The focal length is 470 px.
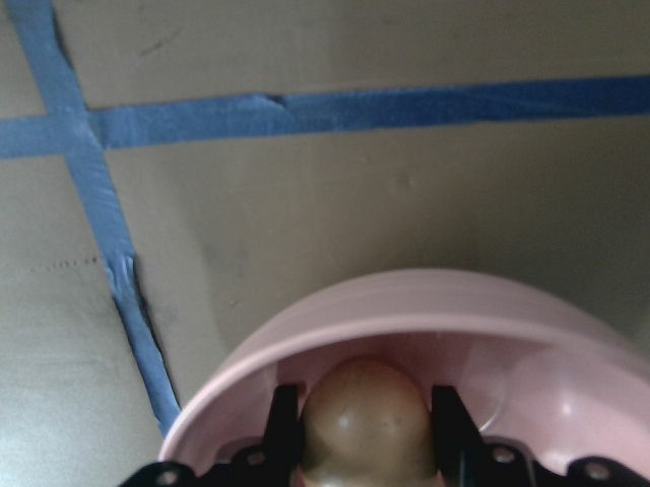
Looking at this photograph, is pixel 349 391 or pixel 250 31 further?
pixel 349 391

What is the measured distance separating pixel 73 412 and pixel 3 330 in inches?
1.63

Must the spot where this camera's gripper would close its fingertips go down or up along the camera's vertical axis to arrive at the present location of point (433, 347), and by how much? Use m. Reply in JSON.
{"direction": "up", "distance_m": 0.025}

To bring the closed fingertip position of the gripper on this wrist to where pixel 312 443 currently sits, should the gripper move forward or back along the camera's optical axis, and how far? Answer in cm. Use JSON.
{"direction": "back", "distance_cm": 2.8}

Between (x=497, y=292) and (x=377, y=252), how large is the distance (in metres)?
0.04

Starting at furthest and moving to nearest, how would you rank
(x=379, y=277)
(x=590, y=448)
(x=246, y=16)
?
1. (x=590, y=448)
2. (x=379, y=277)
3. (x=246, y=16)

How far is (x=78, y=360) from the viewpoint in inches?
6.18

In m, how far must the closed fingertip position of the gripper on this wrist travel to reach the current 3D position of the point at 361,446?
0.04

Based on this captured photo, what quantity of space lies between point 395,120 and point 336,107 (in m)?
0.01

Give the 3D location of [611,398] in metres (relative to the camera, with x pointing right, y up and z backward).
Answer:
(0.083, -0.046, -0.138)

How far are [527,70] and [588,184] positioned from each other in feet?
0.12

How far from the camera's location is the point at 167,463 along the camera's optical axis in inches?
4.20

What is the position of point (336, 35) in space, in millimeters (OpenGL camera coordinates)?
(2, 47, -106)

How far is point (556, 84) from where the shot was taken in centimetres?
11.3

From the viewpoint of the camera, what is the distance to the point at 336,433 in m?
0.13

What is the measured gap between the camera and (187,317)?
0.484 ft

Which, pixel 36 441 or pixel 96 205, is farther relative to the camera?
pixel 36 441

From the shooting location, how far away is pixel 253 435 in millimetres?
158

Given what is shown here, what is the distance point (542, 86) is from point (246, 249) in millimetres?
88

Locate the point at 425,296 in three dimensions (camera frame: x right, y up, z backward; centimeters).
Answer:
(2.3, -1.3, -11.2)

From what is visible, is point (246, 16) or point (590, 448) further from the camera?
point (590, 448)

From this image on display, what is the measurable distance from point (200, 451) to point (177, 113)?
0.10m

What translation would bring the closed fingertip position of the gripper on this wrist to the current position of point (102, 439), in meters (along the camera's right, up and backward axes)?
(-0.099, -0.017, -0.018)

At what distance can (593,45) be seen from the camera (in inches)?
4.26

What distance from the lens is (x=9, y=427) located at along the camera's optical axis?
0.572ft

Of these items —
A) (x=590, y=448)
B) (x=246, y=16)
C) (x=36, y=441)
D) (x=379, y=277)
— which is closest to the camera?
(x=246, y=16)

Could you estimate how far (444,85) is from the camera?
11.2cm
